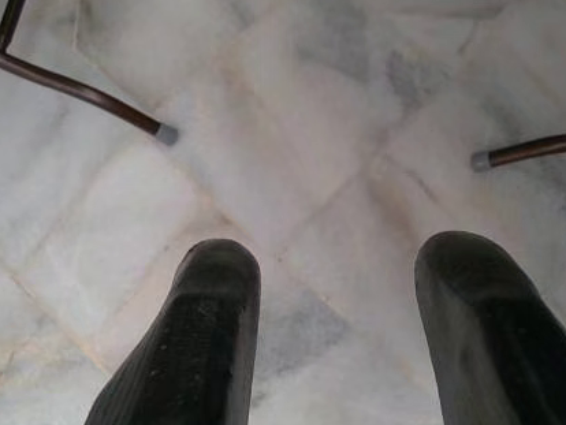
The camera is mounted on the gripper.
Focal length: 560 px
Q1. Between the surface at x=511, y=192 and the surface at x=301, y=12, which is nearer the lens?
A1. the surface at x=511, y=192

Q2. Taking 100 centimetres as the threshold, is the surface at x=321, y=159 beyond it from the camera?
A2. no

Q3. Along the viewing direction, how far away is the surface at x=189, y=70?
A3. about 83 centimetres

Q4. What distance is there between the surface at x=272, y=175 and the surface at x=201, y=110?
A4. about 15 centimetres

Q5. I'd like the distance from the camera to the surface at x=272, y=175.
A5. about 77 centimetres

